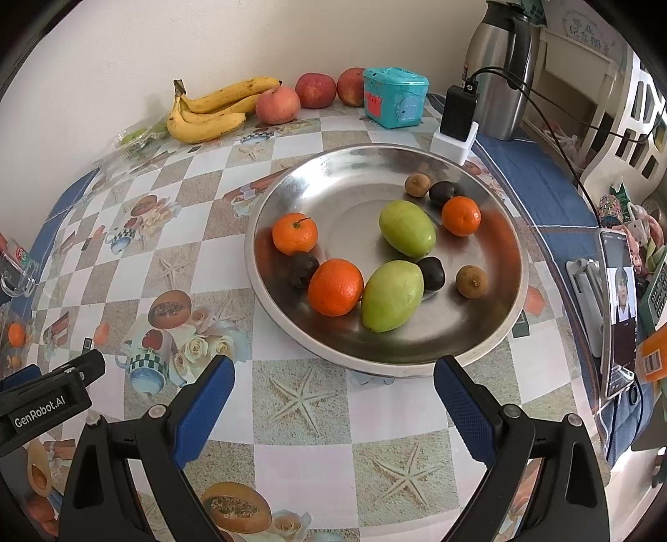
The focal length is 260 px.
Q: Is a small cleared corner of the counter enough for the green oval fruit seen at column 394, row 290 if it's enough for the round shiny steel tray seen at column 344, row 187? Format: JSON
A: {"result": "yes"}
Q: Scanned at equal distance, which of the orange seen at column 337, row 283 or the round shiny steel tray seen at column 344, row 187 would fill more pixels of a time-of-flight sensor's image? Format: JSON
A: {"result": "the round shiny steel tray"}
